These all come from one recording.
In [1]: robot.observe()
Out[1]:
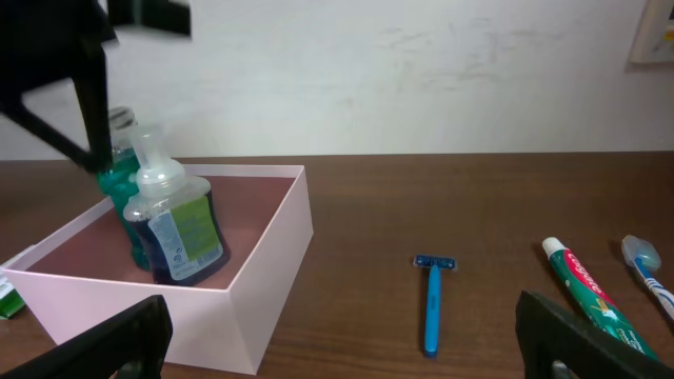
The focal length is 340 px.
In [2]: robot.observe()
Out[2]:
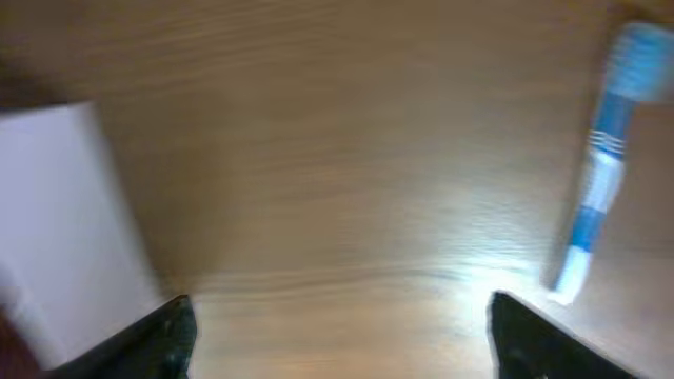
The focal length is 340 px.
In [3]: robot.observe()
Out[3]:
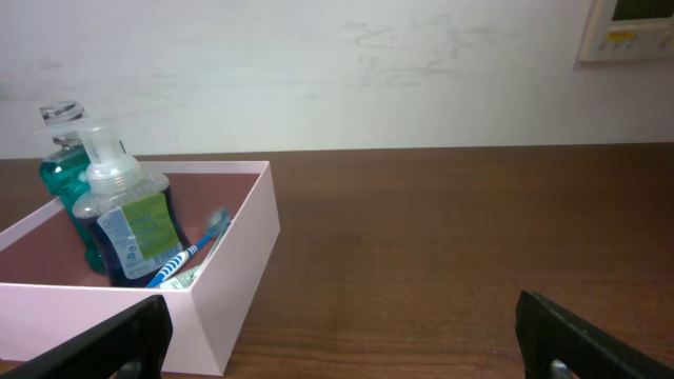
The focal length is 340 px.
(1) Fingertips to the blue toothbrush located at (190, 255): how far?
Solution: Estimated at 0.311 m.
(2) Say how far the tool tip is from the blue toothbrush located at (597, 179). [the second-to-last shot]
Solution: Around 0.225 m, I'd say.
